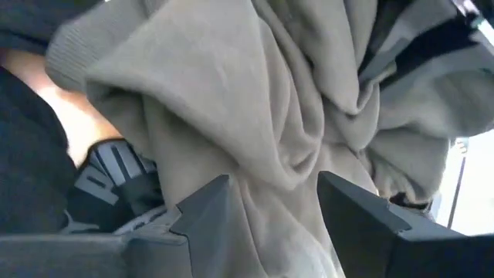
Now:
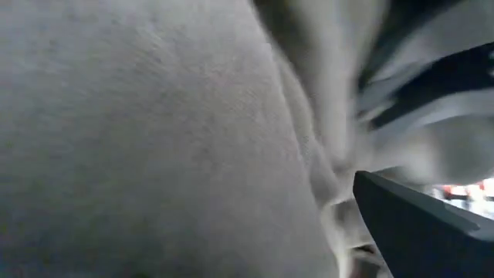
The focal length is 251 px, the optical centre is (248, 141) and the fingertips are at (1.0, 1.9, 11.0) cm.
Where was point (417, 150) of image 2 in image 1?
[427, 105]
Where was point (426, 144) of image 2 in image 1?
[433, 100]
